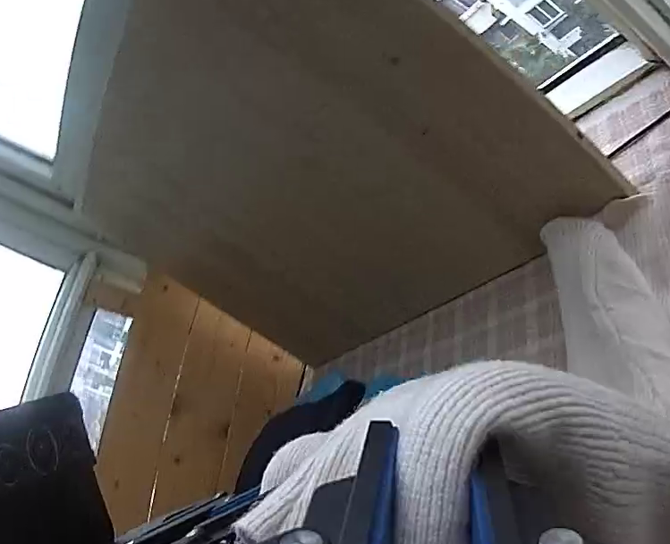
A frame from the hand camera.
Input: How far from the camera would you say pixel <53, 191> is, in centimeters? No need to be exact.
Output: The camera is separated from pixel <53, 191> by 70 cm.
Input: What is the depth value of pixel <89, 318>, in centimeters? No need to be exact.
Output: Measured from the camera, pixel <89, 318> is 77 cm away.
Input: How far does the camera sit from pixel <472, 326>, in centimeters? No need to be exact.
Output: From the viewpoint of this photo, pixel <472, 326> is 46 cm away.
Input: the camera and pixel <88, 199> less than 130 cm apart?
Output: yes
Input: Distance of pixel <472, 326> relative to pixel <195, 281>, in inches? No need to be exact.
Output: The distance separating pixel <195, 281> and pixel <472, 326> is roughly 13 in.
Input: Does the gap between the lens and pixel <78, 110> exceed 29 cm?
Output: yes
